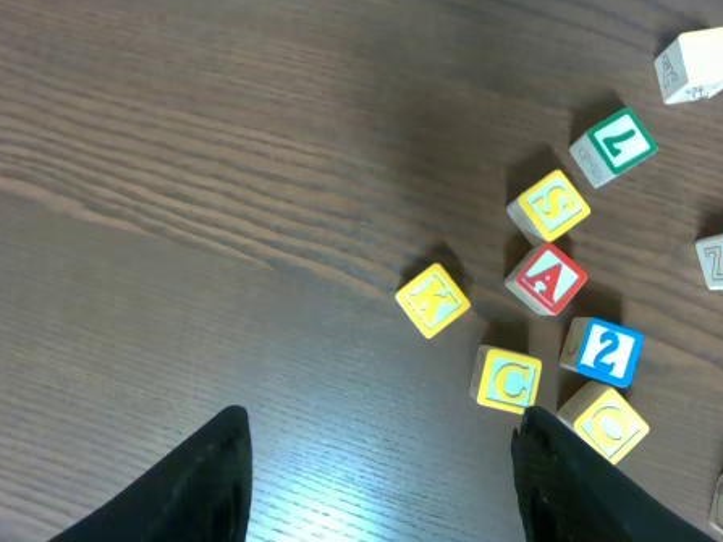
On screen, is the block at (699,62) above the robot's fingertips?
Yes.
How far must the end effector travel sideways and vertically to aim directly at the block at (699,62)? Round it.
18 cm to the right, then 4 cm up.
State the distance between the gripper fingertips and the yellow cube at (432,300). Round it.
19 cm.
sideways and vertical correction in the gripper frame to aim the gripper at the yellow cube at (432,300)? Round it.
3 cm to the right, then 8 cm down.
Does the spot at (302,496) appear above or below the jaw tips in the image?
Below.
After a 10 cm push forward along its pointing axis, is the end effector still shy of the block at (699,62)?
Yes.
